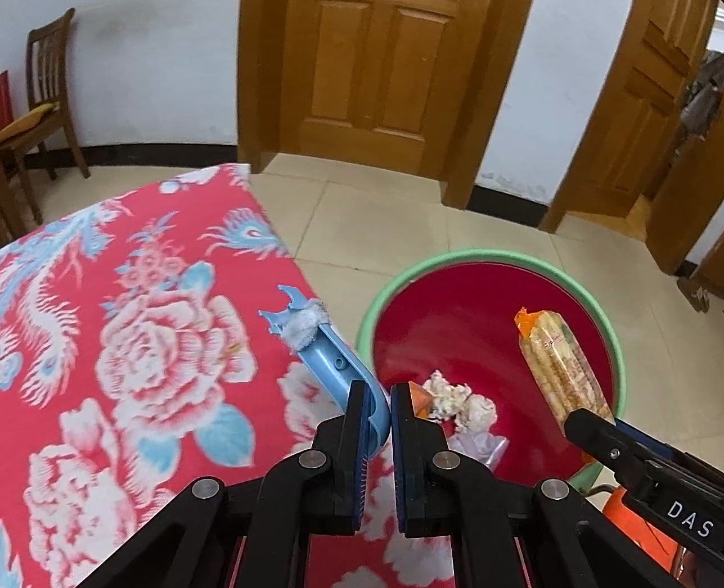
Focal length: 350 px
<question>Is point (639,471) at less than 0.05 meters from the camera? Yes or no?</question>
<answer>No.</answer>
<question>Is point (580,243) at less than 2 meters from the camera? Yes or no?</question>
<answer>Yes.</answer>
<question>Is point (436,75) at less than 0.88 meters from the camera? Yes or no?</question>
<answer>No.</answer>
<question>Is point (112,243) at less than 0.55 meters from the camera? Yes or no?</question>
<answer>Yes.</answer>
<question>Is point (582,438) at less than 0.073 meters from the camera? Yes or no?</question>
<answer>No.</answer>
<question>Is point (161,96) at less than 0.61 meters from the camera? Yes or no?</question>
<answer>No.</answer>
